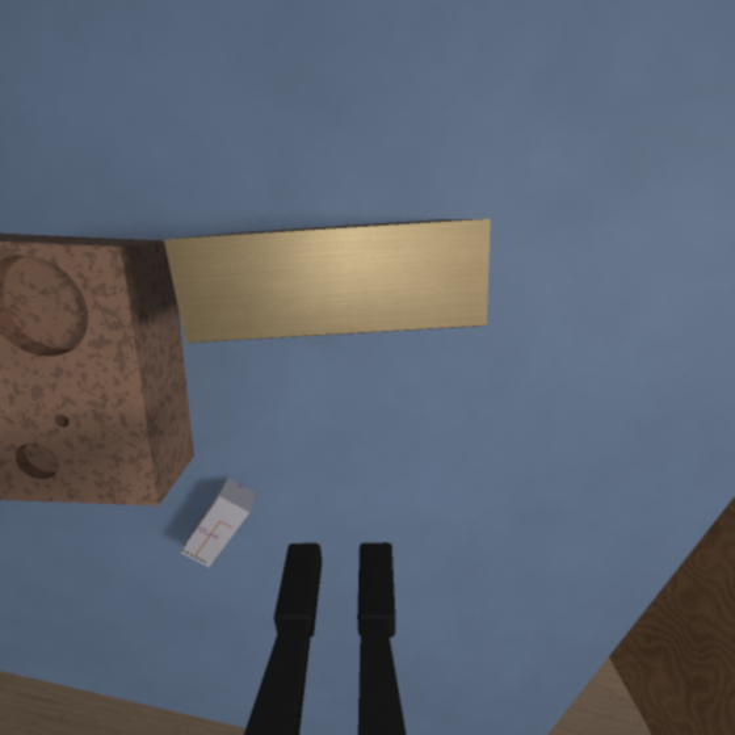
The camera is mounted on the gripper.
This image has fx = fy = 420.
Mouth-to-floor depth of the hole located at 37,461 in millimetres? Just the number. 6
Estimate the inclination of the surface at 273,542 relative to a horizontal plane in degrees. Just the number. 0
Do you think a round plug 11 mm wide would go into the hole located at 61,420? Nope
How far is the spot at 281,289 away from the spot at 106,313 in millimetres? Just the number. 88
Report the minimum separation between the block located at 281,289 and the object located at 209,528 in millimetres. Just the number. 111
